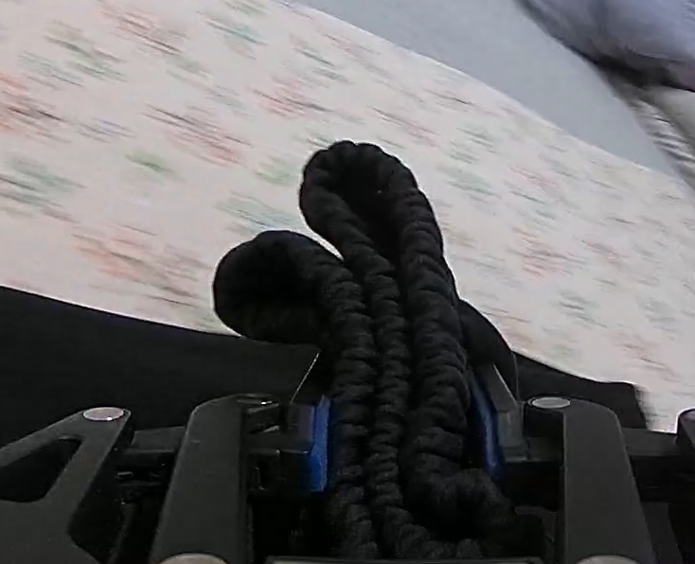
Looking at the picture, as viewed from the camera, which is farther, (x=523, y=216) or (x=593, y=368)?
(x=523, y=216)

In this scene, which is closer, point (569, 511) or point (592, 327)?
point (569, 511)

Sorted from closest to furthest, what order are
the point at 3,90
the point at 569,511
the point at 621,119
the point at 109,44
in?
the point at 569,511 < the point at 3,90 < the point at 109,44 < the point at 621,119

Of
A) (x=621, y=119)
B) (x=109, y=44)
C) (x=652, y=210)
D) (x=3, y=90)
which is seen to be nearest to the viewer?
(x=3, y=90)

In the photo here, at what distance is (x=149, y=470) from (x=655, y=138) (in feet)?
3.28

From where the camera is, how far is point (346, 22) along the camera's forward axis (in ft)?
1.91

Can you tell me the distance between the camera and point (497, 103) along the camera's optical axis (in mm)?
636

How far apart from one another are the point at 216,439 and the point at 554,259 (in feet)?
1.40

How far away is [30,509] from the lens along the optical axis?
0.234 feet

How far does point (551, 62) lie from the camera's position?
35.46 inches

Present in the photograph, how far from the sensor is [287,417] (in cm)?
10.8

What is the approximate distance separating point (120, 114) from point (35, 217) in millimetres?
89

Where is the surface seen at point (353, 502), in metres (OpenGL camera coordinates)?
(0.001, -0.033, -0.102)

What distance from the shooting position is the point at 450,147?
516mm

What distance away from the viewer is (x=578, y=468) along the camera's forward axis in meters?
0.08

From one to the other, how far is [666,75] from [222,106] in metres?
0.84

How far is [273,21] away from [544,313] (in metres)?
0.28

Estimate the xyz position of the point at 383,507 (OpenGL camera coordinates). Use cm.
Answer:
(0.5, -3.3, -10.1)

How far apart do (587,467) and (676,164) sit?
0.95m

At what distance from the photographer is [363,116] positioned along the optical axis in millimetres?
472

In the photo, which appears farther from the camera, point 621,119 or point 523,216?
point 621,119

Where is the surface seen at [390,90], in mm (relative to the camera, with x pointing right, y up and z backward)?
(32, 146, -525)

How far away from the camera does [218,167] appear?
35.2 cm
